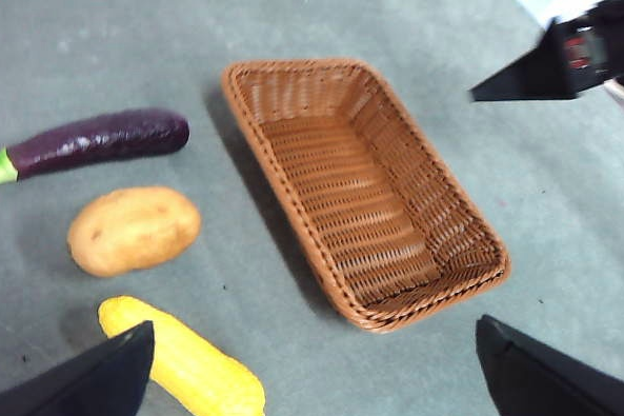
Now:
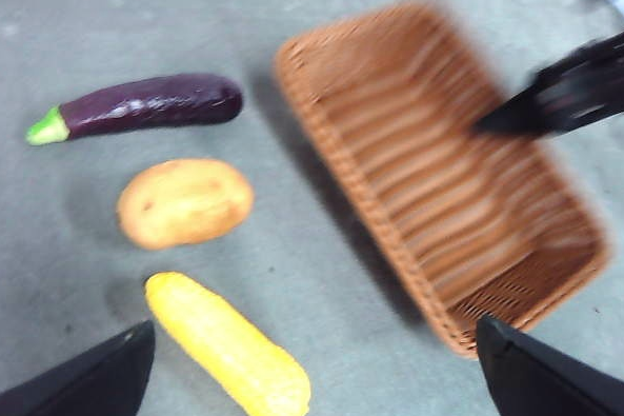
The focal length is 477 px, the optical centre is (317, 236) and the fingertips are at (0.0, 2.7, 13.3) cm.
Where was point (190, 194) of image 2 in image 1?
[138, 219]
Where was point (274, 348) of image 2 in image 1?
[228, 360]
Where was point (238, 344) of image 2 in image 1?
[190, 358]
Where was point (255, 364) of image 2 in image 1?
[208, 376]
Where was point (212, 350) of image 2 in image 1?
[166, 367]
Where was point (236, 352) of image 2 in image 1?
[189, 365]
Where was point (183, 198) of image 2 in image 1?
[131, 224]
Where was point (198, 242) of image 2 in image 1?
[149, 266]
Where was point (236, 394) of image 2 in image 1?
[192, 407]
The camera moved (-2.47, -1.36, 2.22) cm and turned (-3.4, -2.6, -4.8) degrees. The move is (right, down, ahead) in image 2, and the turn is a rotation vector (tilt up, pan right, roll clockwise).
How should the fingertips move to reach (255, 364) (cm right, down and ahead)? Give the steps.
In image 1: (208, 376)
Lens distortion: small
With the camera's turn undone = (208, 376) rotated by (3.4, 2.6, 4.8) degrees = (222, 336)
Shift in x = 222 - 255 = -33 px
Pixels from centre = 222 - 317 = -95 px
Depth = (focal length * move right - pixels from centre * move ahead) / shift = (477 * (-2.47) - (-95) * 2.22) / (-33) = (-1178.19 - (-210.9)) / (-33) = -967.29 / (-33) = 29.3 cm
Right of the camera = (x - centre x) * depth / focal length = (255 - 317) * 29.3 / 477 = -3.8 cm
Down from the camera = (y - centre y) * depth / focal length = (364 - 236) * 29.3 / 477 = 7.9 cm
Offset = (right, down, depth) - fingertips = (-3.8, 7.9, 29.3) - (0.0, 2.7, 13.3) = (-3.8, 5.2, 16.0) cm
Between the fingers? no
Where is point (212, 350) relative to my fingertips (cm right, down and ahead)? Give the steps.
In image 1: (166, 367)
Lens distortion: small
With the camera's turn undone = (166, 367) rotated by (3.4, 2.6, 4.8) degrees = (182, 324)
Shift in x = 182 - 212 = -30 px
Pixels from centre = 182 - 317 = -135 px
Depth = (focal length * move right - pixels from centre * move ahead) / shift = (477 * (-2.47) - (-135) * 2.22) / (-30) = (-1178.19 - (-299.7)) / (-30) = -878.49 / (-30) = 29.3 cm
Right of the camera = (x - centre x) * depth / focal length = (212 - 317) * 29.3 / 477 = -6.4 cm
Down from the camera = (y - centre y) * depth / focal length = (350 - 236) * 29.3 / 477 = 7.0 cm
Offset = (right, down, depth) - fingertips = (-6.4, 7.0, 29.3) - (0.0, 2.7, 13.3) = (-6.4, 4.3, 16.0) cm
Between the fingers? no
